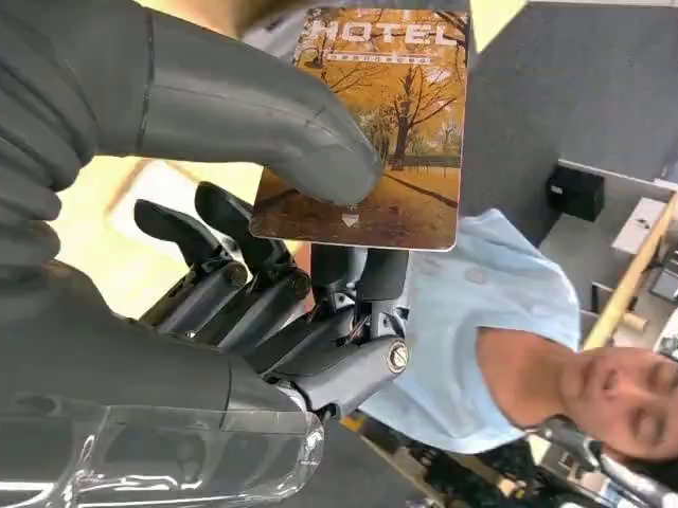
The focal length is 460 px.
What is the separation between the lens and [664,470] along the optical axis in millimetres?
564

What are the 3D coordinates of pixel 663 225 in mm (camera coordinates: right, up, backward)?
(1591, 138, -2122)

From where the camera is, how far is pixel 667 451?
21.79 inches

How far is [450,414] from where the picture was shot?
0.716 m

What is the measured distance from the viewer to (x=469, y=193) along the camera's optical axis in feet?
6.984

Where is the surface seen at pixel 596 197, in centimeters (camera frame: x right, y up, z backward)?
(144.0, 31.7, -245.2)

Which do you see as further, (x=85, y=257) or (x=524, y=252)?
(x=524, y=252)

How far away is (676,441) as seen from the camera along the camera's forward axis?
0.548 m

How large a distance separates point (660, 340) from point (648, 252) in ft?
1.447

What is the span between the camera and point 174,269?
0.507 m

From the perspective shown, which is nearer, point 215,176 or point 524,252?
point 215,176

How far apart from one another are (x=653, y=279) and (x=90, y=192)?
100.44 inches

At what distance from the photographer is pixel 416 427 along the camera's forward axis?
74.1 centimetres

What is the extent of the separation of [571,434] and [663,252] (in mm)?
2032

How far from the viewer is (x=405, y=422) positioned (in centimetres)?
75.2

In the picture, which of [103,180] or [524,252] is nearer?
[103,180]

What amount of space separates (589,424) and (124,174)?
66.5 cm

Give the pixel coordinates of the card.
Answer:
(376, 127)
